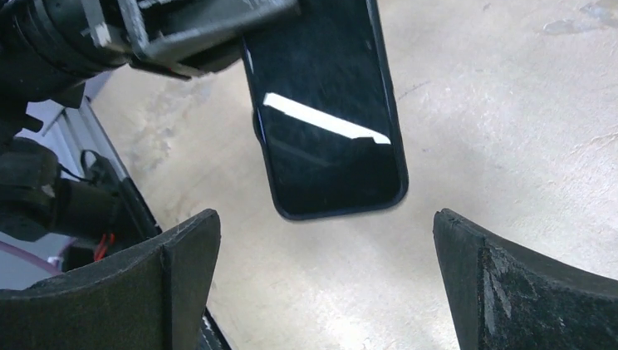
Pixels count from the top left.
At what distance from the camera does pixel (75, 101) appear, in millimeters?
~282 millimeters

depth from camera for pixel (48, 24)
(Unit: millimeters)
~210 millimeters

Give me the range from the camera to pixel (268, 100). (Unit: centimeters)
~19.5 centimeters

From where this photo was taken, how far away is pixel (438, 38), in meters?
~0.310 meters

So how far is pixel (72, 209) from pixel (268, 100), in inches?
~12.5 inches

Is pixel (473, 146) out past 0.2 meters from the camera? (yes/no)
yes

